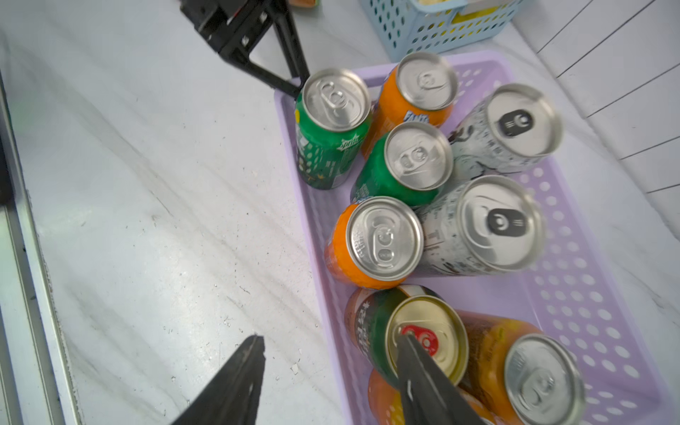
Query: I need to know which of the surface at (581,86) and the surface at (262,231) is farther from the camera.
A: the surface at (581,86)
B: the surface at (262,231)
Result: A
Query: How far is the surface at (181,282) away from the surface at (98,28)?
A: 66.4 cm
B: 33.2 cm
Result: B
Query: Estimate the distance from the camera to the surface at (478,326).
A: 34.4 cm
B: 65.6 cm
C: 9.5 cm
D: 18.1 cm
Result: D
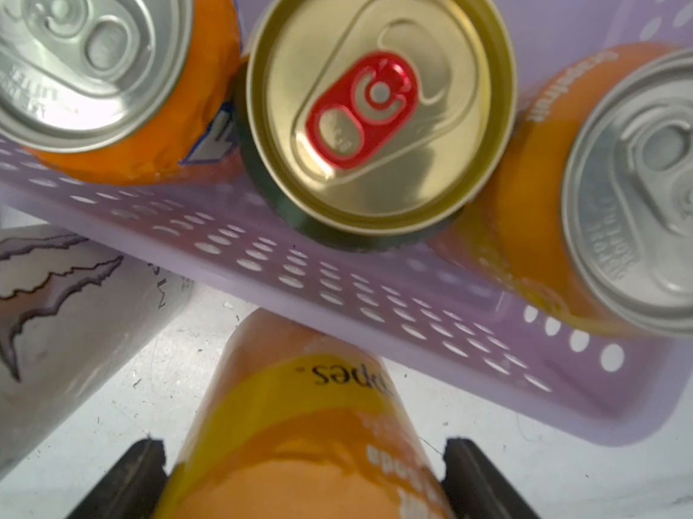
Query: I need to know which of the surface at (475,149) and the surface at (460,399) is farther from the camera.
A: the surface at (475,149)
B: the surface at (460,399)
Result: B
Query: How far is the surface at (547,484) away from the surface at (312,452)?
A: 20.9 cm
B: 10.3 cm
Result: A
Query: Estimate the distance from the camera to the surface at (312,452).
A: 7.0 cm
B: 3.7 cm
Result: A
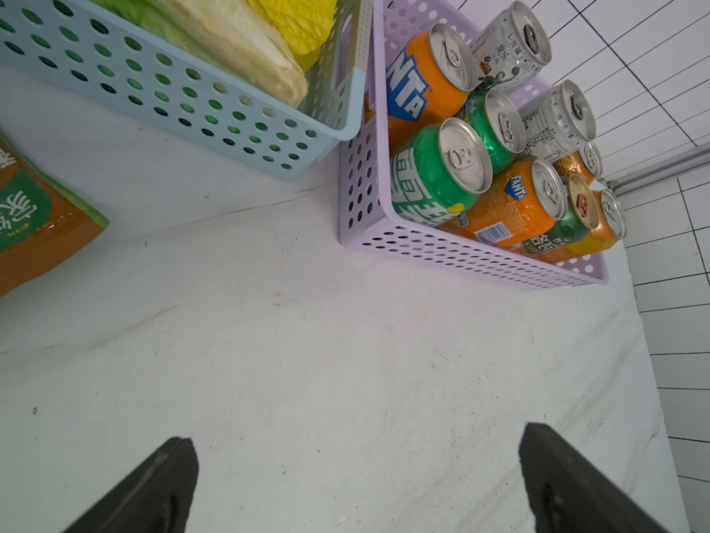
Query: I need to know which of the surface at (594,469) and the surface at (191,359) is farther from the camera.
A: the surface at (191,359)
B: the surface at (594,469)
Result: A
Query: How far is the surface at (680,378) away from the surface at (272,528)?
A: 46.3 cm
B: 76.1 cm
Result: B
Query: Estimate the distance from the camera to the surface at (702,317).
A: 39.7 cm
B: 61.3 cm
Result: B
